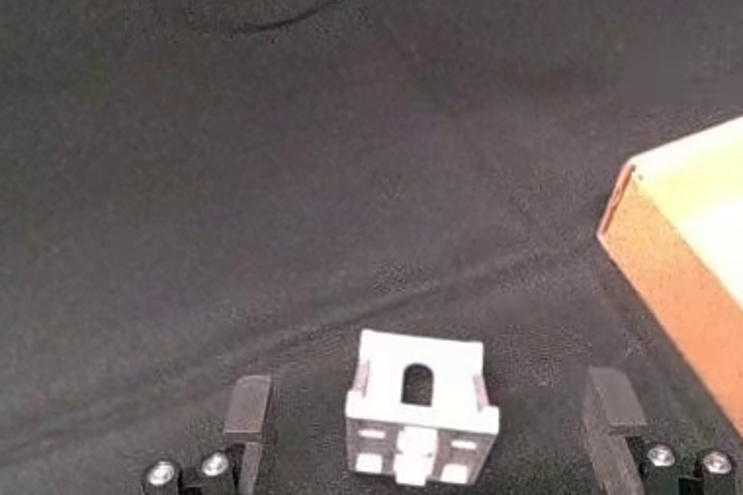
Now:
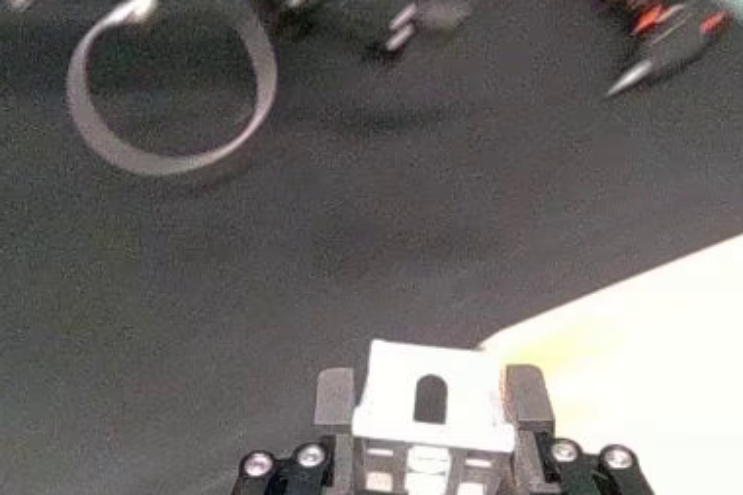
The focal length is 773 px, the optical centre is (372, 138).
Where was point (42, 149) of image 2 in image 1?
out of view
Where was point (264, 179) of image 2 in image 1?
[351, 11]
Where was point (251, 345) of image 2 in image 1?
[344, 181]
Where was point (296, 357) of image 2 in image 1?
[394, 193]
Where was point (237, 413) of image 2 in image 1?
[332, 250]
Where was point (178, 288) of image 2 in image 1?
[262, 123]
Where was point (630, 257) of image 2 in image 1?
out of view
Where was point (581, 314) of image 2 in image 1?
[728, 139]
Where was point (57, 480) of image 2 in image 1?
[142, 314]
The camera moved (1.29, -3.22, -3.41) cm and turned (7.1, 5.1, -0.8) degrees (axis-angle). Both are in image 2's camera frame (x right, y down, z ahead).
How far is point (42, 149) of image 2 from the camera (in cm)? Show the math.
Same point in image 1: out of view, so can't triangulate
Depth by eye ~ 36.0 cm
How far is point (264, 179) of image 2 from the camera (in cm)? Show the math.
Same point in image 1: (351, 11)
Lens distortion: small
Without the rotation = (351, 11) rotated by (-7.1, -5.1, 0.8) degrees = (284, 107)
Shift in y = 107 - 179 = -72 px
Pixels from centre = 107 - 138 = -31 px
Depth = (focal length * move down - pixels from centre * move ahead) / shift = (773 * (-3.22) - (-31) * (-3.41)) / (-72) = (-2489.06 - 105.71) / (-72) = -2594.77 / (-72) = 36.0 cm
